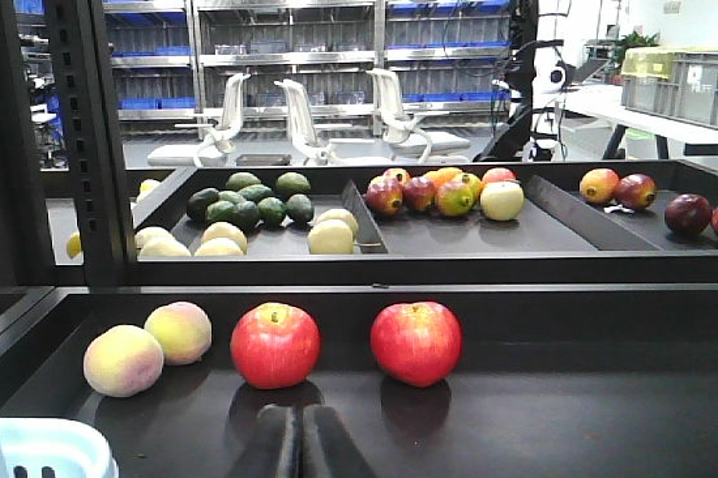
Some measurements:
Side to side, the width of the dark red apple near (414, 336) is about 9.6 centimetres.
